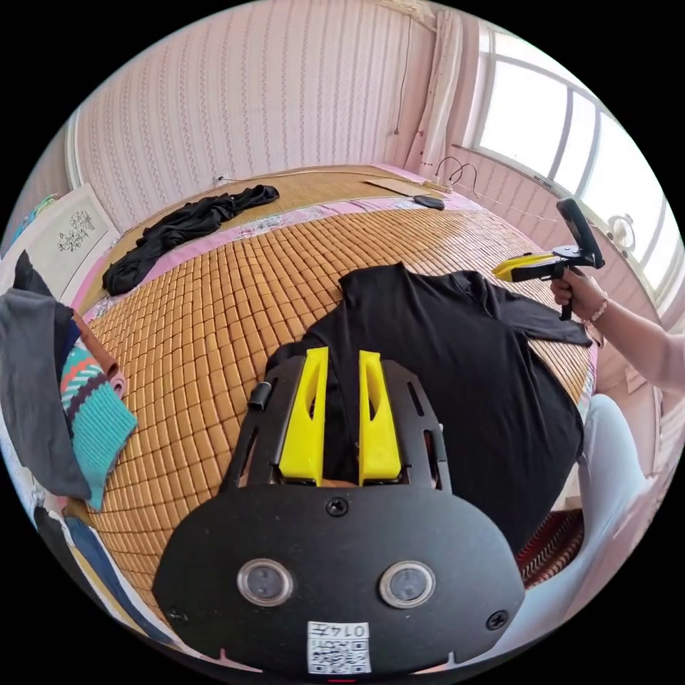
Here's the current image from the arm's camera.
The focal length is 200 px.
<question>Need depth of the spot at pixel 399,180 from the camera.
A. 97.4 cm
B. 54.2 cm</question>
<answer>A. 97.4 cm</answer>
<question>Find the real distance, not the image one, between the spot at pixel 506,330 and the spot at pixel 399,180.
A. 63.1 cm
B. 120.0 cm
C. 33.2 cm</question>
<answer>B. 120.0 cm</answer>
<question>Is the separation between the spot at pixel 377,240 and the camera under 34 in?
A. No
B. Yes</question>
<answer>B. Yes</answer>
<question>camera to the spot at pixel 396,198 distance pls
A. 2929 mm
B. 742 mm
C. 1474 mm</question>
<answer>B. 742 mm</answer>
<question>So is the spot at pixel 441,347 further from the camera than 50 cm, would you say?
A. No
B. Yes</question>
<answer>A. No</answer>
